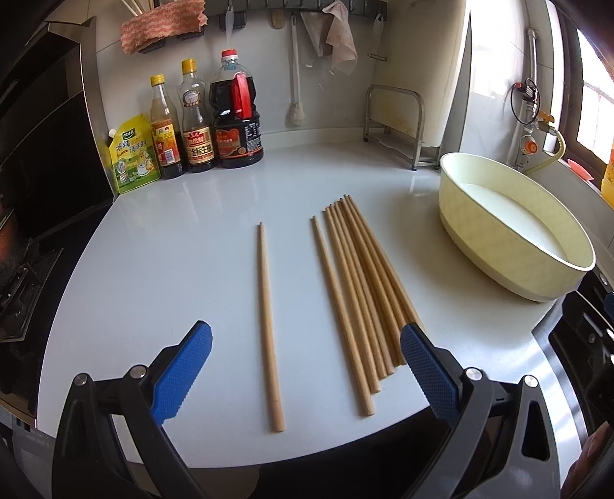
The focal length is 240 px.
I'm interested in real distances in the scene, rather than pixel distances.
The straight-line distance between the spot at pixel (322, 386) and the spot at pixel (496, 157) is 26.1 in.
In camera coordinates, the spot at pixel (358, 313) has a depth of 7.7 in.
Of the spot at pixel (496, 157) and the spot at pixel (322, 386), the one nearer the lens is the spot at pixel (322, 386).
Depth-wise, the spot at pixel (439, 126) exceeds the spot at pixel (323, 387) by 7.3 in.
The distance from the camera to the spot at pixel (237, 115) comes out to 15.3 in.
